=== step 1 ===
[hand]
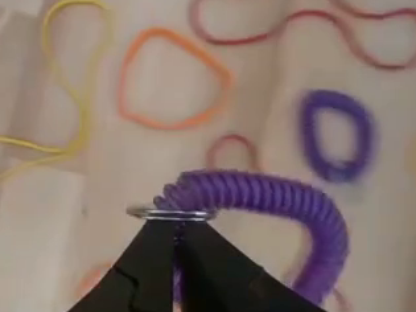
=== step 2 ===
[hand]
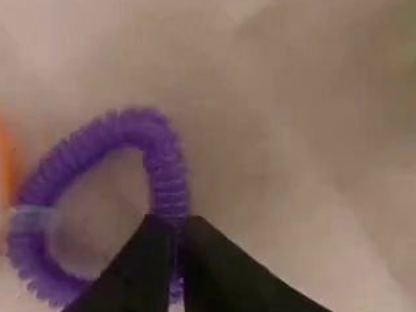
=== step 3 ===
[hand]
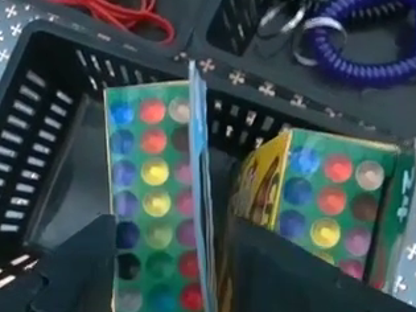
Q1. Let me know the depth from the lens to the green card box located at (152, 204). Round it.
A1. 11 centimeters

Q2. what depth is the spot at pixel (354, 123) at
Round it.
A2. 16 centimeters

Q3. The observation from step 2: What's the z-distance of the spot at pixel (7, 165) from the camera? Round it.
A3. 11 centimeters

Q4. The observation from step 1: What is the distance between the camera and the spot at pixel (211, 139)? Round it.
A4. 25 centimeters

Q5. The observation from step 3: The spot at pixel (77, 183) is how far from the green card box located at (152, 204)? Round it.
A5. 11 centimeters

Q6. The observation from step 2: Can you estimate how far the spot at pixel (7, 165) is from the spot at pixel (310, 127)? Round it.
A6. 8 centimeters

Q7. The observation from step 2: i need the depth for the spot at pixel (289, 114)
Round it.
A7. 11 centimeters

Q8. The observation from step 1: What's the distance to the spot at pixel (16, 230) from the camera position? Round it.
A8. 22 centimeters

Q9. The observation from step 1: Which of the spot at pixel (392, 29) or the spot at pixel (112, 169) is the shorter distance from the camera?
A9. the spot at pixel (112, 169)

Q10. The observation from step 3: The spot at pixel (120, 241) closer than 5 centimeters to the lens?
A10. no

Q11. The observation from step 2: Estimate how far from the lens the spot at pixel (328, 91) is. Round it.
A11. 11 centimeters

